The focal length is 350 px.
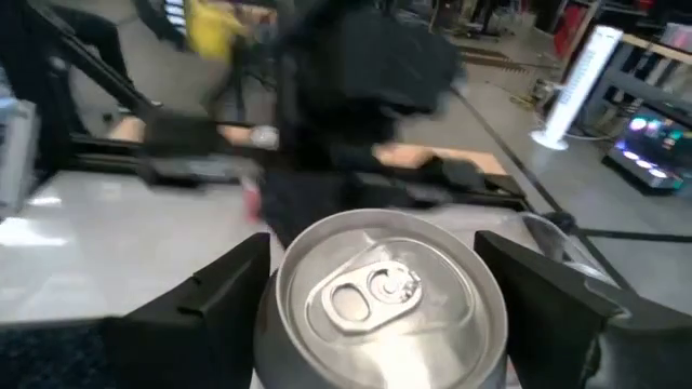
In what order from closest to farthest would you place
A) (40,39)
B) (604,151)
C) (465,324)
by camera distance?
1. (465,324)
2. (40,39)
3. (604,151)

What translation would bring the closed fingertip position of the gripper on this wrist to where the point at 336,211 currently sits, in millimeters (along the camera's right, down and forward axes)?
(-15, -9, 77)

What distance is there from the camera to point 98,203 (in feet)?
1.62

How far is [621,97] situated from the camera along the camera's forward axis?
117.62 inches

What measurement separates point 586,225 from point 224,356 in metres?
2.49

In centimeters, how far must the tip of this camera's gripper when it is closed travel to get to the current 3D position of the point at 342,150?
9.4

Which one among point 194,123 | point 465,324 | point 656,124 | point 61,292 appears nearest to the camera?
point 465,324

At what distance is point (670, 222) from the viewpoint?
2225 mm

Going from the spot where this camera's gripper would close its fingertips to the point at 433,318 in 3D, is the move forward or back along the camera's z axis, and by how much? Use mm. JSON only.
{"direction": "back", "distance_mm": 19}

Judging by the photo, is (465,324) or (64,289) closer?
(465,324)

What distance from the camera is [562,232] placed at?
55.1 cm

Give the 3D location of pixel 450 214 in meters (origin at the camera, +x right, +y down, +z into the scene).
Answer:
(0.174, 0.035, 0.582)

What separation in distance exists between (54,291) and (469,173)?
0.44 metres

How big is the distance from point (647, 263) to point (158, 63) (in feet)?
12.47

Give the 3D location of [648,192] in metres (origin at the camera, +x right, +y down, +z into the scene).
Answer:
(2.178, -0.003, 2.503)

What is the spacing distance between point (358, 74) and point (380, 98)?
0.01 metres

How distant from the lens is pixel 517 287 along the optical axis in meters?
0.09

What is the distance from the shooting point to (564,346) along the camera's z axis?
70 millimetres

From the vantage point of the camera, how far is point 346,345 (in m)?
0.08

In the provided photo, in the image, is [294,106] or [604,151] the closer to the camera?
[294,106]

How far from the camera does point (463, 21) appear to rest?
460.9cm

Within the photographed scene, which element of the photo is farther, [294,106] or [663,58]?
[663,58]

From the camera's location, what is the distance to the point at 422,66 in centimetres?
15.9

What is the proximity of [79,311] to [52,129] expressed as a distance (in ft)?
0.90

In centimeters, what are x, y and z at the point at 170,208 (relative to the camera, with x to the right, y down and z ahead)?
(-25.4, 2.1, 50.8)

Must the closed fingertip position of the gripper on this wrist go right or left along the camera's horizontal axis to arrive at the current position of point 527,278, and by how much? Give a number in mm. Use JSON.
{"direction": "right", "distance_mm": 32}

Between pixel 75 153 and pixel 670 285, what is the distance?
2.44 meters
